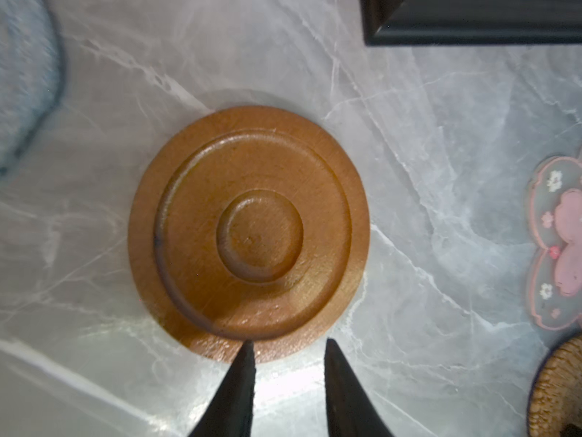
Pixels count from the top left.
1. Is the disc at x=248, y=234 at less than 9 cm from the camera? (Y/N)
N.
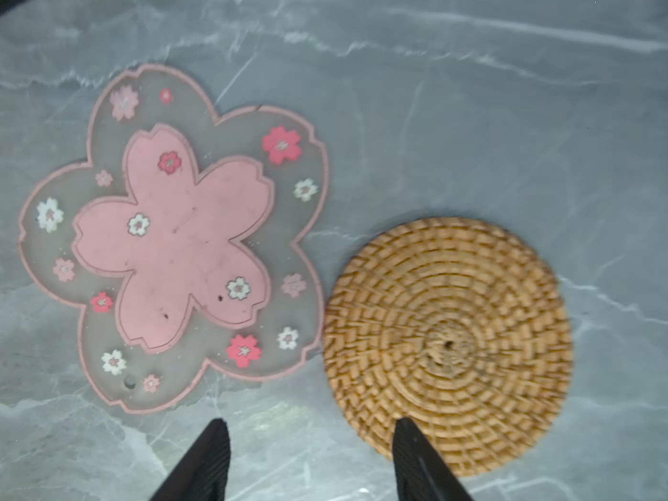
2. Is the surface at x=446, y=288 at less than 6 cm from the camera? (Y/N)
N.
